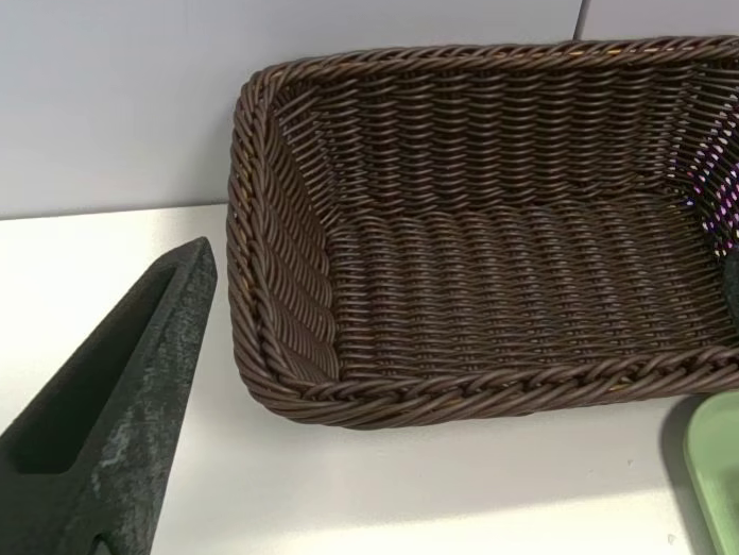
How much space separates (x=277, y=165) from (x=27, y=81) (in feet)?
0.447

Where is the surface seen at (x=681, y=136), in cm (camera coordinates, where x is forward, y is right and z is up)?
(39.3, 18.4, 8.3)

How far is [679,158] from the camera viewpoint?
40.3 cm

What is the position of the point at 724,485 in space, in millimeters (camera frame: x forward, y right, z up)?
(320, 173, -101)

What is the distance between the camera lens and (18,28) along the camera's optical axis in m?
0.335

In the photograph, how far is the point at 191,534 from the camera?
1.057 ft

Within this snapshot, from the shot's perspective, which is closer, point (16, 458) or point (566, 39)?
point (16, 458)

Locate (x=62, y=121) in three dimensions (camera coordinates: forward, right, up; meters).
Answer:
(0.381, -0.165, 0.084)

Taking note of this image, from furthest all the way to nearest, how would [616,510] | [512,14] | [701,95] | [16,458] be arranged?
[701,95]
[512,14]
[616,510]
[16,458]

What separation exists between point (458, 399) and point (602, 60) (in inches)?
8.18

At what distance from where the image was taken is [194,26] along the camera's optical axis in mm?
340

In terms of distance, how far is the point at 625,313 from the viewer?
1.215 ft

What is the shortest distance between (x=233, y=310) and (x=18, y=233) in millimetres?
232

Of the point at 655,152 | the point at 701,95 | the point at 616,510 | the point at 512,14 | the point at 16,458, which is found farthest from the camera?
the point at 655,152

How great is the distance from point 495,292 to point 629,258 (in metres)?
0.084

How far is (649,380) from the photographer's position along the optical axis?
252 millimetres

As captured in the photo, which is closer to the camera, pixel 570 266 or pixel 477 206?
pixel 570 266

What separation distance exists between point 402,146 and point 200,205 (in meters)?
0.140

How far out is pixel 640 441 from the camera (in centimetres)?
33.8

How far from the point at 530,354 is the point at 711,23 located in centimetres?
20.1

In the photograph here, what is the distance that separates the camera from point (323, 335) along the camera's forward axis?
0.351 meters

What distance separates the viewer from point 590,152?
396mm

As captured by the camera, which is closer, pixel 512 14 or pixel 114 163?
pixel 512 14
